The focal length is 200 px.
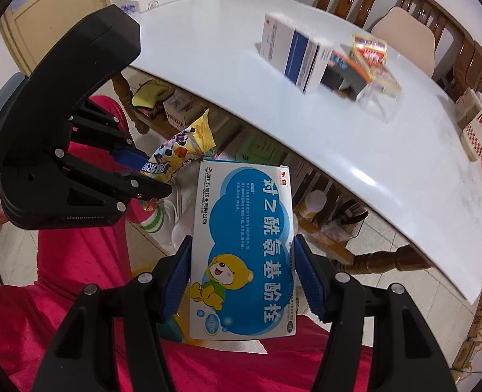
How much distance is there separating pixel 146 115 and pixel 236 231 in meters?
0.630

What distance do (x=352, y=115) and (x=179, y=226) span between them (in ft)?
1.254

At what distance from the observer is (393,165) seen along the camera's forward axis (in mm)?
153

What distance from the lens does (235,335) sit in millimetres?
83

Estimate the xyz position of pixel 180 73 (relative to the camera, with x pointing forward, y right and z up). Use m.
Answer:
(0.185, -0.068, 0.135)

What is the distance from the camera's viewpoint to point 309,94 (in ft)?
0.579

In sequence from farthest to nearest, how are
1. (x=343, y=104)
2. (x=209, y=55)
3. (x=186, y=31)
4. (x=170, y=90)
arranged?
(x=170, y=90)
(x=186, y=31)
(x=209, y=55)
(x=343, y=104)

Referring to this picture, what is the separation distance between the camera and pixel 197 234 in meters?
0.105

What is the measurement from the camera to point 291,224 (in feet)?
0.373

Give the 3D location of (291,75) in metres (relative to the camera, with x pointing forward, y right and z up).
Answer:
(0.172, 0.051, 0.123)

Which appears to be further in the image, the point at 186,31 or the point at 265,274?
the point at 186,31

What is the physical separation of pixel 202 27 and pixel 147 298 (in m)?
0.348

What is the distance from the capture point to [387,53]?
0.254 meters

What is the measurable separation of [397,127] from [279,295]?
0.224 m

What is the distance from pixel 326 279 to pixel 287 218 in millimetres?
48

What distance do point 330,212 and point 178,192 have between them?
477 millimetres

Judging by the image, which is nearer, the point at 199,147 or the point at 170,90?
the point at 199,147

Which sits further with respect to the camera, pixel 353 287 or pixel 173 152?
pixel 173 152

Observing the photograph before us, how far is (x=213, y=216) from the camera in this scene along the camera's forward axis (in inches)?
4.32

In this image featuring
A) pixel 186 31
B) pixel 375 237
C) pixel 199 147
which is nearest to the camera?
pixel 199 147

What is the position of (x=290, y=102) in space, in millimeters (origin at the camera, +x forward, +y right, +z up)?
(171, 46, 89)

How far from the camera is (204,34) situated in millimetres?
217

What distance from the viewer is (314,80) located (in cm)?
15.9
